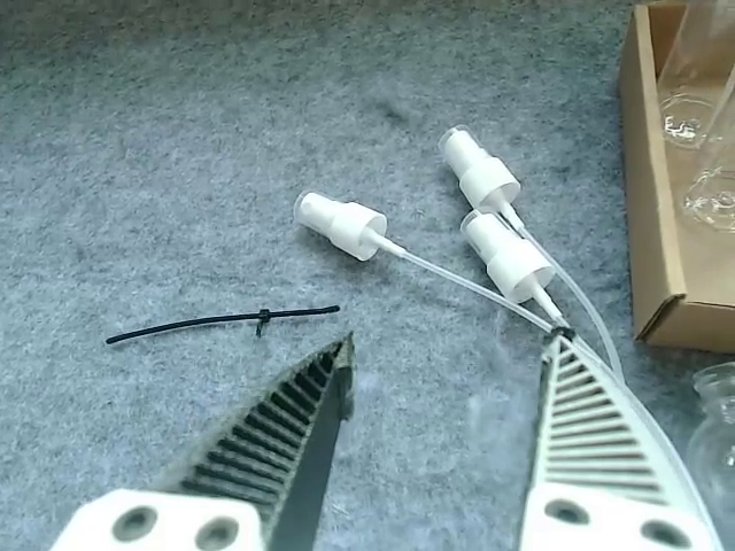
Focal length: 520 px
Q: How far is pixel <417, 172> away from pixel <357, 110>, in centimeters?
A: About 5.8 centimetres.
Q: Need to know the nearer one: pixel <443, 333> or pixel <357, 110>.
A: Pixel <443, 333>.
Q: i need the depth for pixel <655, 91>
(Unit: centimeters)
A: About 21.1 centimetres.
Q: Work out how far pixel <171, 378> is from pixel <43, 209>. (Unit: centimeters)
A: About 14.0 centimetres.
